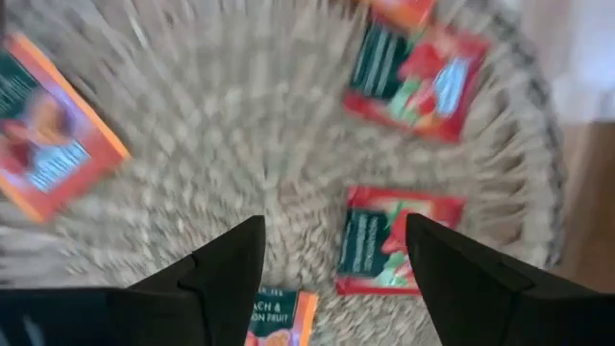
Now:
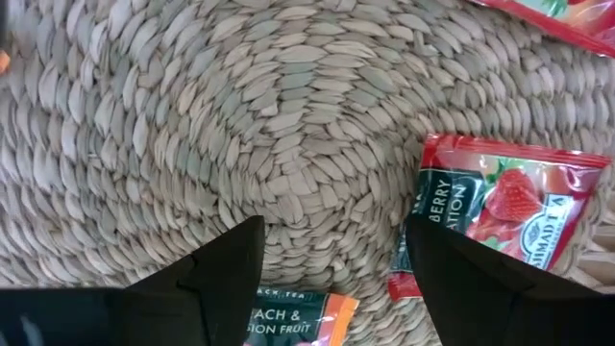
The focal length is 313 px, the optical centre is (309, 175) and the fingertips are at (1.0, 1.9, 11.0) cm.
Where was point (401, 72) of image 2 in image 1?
[334, 153]
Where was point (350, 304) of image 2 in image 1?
[314, 301]
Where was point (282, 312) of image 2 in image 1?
[269, 304]
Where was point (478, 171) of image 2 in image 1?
[383, 209]
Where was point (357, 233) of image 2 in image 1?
[316, 250]
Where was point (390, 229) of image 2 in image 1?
[336, 248]
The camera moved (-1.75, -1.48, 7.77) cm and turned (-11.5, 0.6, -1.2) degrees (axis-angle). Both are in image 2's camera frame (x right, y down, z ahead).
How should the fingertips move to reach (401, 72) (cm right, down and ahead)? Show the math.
Same point in image 1: (334, 153)
Lens distortion: small
Corrected for the turn = (334, 153) rotated by (11.5, -0.6, 1.2) degrees = (333, 89)
Disparity in x = 333 - 401 = -68 px
Pixels from centre = 333 - 309 = 24 px
Depth = (focal length * move right - pixels from centre * move ahead) / disparity = (313 * (-1.75) - 24 * 7.77) / (-68) = (-547.75 - 186.48) / (-68) = -734.23 / (-68) = 10.8 cm
Right of the camera = (x - centre x) * depth / focal length = (401 - 309) * 10.8 / 313 = 3.2 cm
Down from the camera = (y - centre y) * depth / focal length = (72 - 175) * 10.8 / 313 = -3.6 cm
Offset = (right, down, depth) - fingertips = (3.2, -3.6, 10.8) - (1.0, 1.9, 11.0) = (2.2, -5.5, -0.2) cm
Is that point where the fingertips would close? no
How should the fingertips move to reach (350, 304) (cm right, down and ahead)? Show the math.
Same point in image 1: (314, 301)
Lens distortion: small
Corrected for the turn = (314, 301) rotated by (11.5, -0.6, 1.2) degrees = (309, 233)
Disparity in y = 233 - 304 = -71 px
Pixels from centre = 233 - 175 = 58 px
Depth = (focal length * move down - pixels from centre * move ahead) / disparity = (313 * (-1.48) - 58 * 7.77) / (-71) = (-463.24 - 450.66) / (-71) = -913.9 / (-71) = 12.9 cm
Right of the camera = (x - centre x) * depth / focal length = (350 - 309) * 12.9 / 313 = 1.7 cm
Down from the camera = (y - centre y) * depth / focal length = (304 - 175) * 12.9 / 313 = 5.3 cm
Offset = (right, down, depth) - fingertips = (1.7, 5.3, 12.9) - (1.0, 1.9, 11.0) = (0.7, 3.4, 1.9) cm
Is that point where the fingertips would close? no
